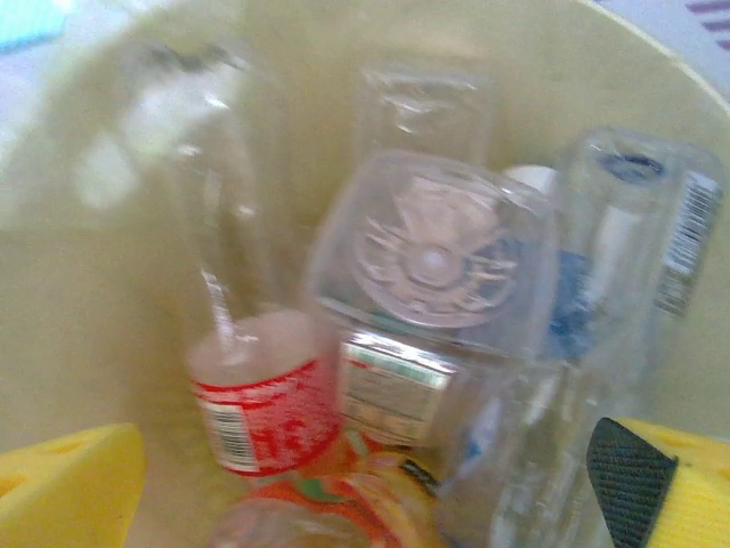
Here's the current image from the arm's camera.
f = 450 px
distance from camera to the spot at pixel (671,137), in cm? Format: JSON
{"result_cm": 16.9}
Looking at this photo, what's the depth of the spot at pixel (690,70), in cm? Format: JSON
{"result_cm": 15.7}
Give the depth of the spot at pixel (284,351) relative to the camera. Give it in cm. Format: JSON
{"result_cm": 18.0}
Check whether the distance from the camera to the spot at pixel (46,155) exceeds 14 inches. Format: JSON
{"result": false}
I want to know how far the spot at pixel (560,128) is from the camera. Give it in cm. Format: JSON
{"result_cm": 20.0}
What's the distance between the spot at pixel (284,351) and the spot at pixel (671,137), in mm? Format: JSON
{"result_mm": 171}
